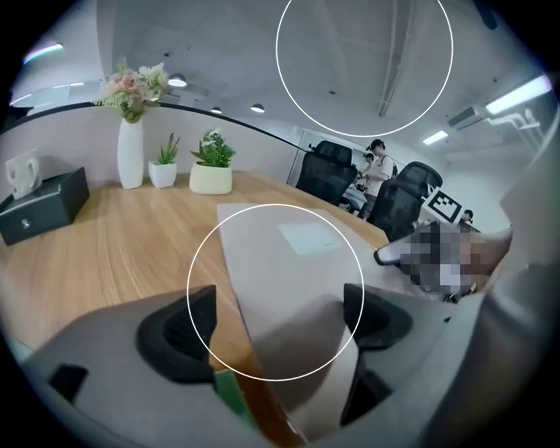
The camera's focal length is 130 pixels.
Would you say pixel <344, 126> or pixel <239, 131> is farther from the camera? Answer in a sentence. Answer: Of pixel <344, 126> and pixel <239, 131>, the more remote from the camera is pixel <344, 126>.
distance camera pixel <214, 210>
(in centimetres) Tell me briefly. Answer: The distance from the camera to pixel <214, 210> is 27.7 cm.
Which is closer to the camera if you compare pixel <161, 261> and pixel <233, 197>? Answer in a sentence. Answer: Comparing how far pixel <161, 261> and pixel <233, 197> are from the camera, the nearer is pixel <161, 261>.
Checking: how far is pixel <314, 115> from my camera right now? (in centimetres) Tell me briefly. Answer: The depth at pixel <314, 115> is 383.6 cm.
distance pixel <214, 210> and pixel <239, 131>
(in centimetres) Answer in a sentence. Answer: A string stretched from pixel <214, 210> to pixel <239, 131> would measure 48.9 cm.
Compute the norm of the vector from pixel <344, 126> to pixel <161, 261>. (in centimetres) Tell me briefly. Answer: The distance from pixel <344, 126> to pixel <161, 261> is 542.4 cm.
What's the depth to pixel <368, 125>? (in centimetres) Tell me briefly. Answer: Pixel <368, 125> has a depth from the camera of 332.0 cm.
